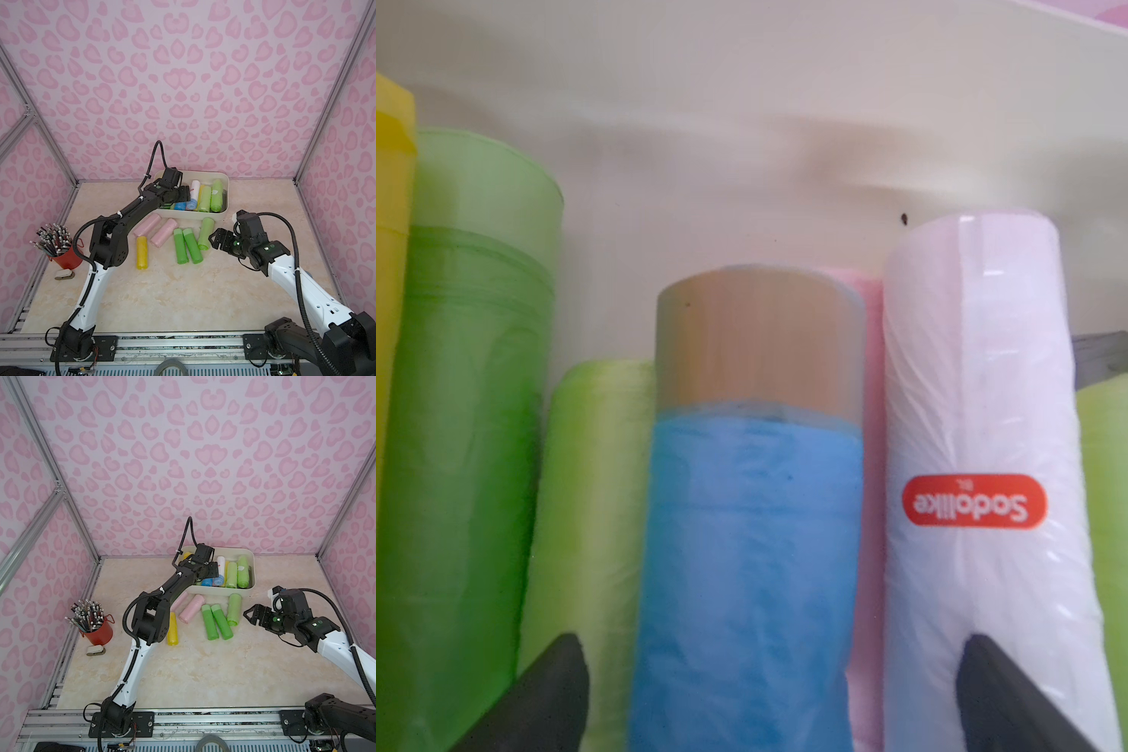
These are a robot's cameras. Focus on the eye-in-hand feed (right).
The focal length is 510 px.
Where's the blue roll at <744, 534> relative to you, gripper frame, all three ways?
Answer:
0.5 centimetres to the left; 2.5 centimetres up; 0.5 centimetres forward
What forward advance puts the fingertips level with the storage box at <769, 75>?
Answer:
about 12.1 centimetres
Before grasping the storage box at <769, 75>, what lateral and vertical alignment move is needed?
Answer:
0.1 centimetres to the left; 9.4 centimetres up
